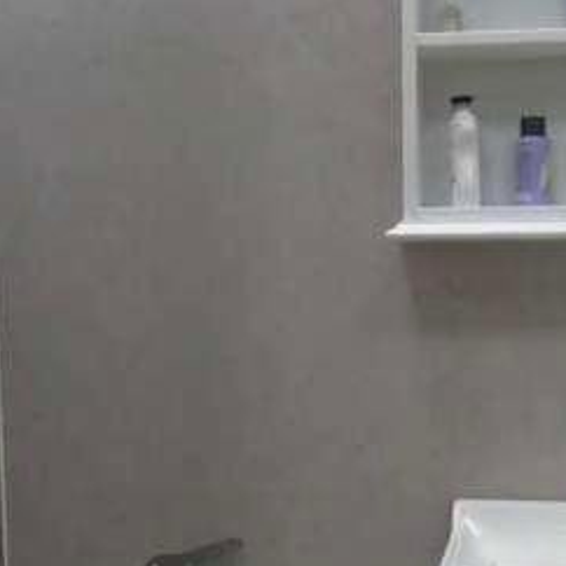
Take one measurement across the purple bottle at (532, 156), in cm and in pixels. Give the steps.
True size: about 11.9 cm
Edge pixels: (532, 115), (532, 204)
Size in pixels = 204 - 115 = 89 px
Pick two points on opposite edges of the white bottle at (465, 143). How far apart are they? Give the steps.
True size: about 14.5 cm
Edge pixels: (465, 97), (465, 206)
Size in pixels = 206 - 97 = 109 px
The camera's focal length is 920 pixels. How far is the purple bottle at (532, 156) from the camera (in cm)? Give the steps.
Distance from the camera = focal length * true size / size in pixels = 920 * 11.9 / 89 = 123.0 cm
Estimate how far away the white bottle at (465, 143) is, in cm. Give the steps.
Distance from the camera = focal length * true size / size in pixels = 920 * 14.5 / 109 = 122.4 cm
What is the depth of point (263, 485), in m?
1.370
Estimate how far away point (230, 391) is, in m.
1.365
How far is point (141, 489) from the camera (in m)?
1.399
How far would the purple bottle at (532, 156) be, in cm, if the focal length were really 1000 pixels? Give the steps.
Distance from the camera = focal length * true size / size in pixels = 1000 * 11.9 / 89 = 133.7 cm
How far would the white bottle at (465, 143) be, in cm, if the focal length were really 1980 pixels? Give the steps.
Distance from the camera = focal length * true size / size in pixels = 1980 * 14.5 / 109 = 263.4 cm
